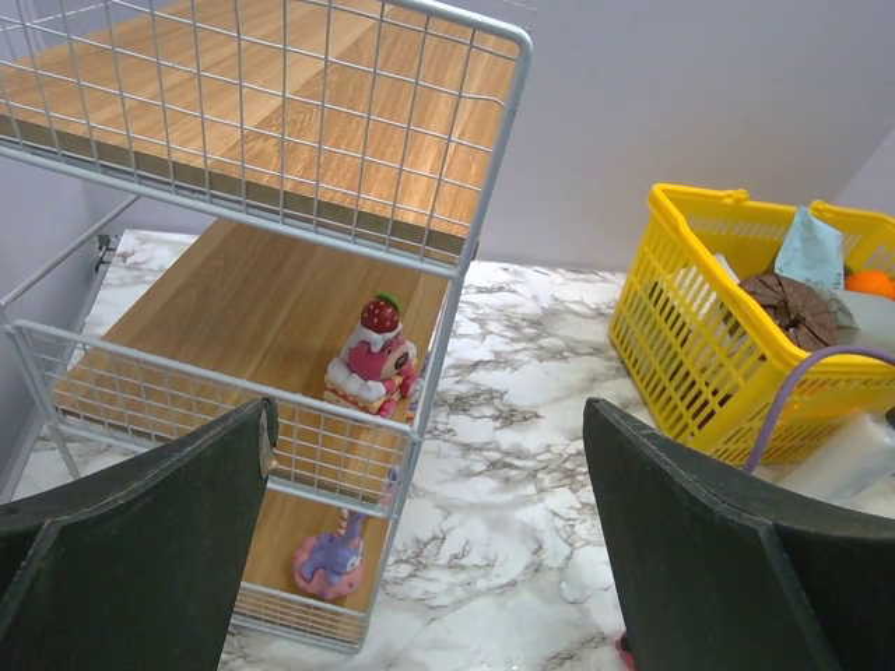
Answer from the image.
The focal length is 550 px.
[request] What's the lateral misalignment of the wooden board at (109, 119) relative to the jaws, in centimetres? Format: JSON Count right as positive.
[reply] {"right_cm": -11.4}
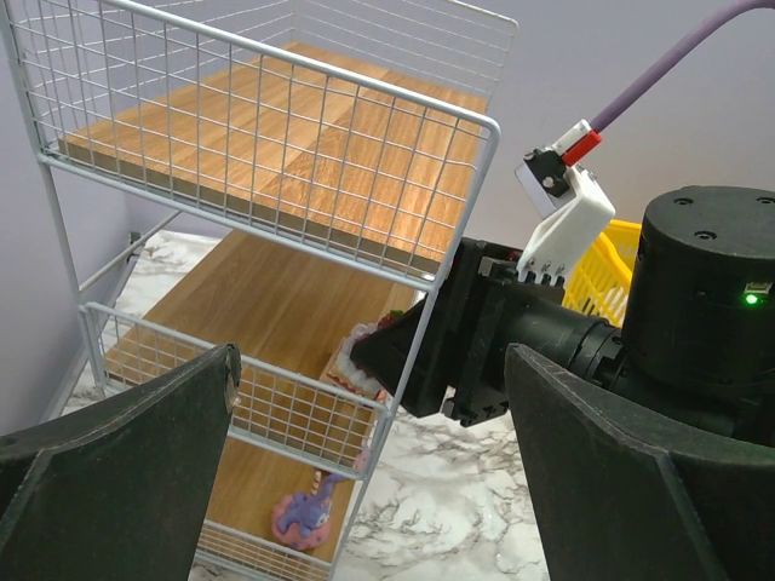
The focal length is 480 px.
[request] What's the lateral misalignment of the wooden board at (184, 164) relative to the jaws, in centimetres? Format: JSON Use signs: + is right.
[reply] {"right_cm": -9.2}
